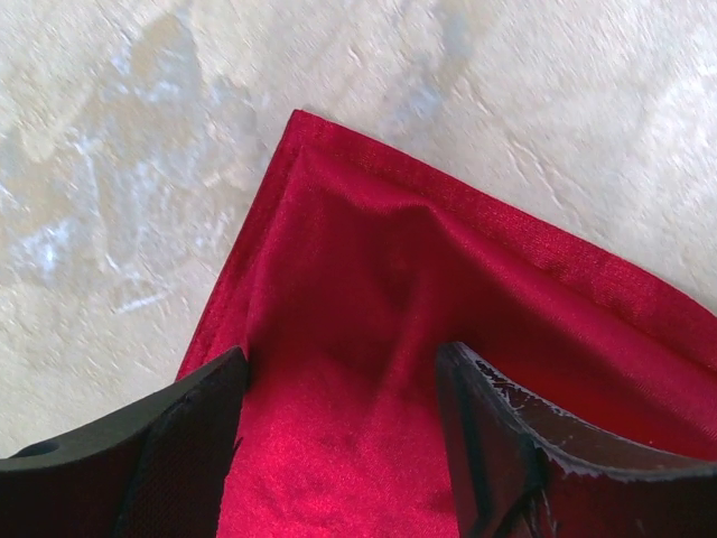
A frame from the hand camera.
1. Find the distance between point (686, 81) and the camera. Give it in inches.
5.1 inches
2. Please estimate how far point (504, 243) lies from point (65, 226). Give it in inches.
5.7 inches
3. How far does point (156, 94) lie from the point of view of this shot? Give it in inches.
6.1 inches
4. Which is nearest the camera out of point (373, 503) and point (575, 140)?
Point (575, 140)
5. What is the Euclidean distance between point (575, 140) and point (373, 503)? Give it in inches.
5.2 inches
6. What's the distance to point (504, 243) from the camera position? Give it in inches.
5.6 inches
